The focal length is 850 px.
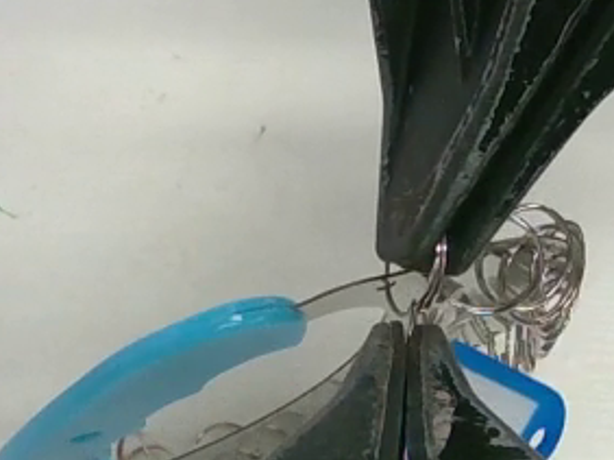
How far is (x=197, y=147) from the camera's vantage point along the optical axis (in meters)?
0.37

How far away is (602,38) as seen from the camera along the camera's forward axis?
0.12 metres

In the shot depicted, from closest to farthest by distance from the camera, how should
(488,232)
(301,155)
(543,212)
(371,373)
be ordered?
(371,373)
(488,232)
(543,212)
(301,155)

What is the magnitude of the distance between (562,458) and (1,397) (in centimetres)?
19.7

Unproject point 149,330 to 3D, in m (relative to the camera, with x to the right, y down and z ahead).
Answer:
(-0.057, 0.037, 0.324)

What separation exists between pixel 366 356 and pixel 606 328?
213 millimetres

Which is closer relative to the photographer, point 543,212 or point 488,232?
point 488,232

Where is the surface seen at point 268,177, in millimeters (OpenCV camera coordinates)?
(-15, -22, 362)

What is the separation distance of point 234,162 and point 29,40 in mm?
126

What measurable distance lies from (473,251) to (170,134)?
25.6cm

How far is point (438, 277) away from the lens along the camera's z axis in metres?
0.14

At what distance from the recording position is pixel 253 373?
310 mm

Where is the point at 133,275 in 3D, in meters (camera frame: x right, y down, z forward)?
(-0.065, 0.018, 0.338)

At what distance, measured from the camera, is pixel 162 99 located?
15.42 inches

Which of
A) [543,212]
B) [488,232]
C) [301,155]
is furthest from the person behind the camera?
[301,155]

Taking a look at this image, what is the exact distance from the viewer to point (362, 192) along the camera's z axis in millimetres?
354

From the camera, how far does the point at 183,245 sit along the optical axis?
345 millimetres

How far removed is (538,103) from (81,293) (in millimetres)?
245

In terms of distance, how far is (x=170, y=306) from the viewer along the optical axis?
32.9 centimetres

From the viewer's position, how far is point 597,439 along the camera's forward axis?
0.29 metres

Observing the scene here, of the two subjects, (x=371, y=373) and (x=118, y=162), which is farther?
(x=118, y=162)

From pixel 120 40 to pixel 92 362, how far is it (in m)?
0.17
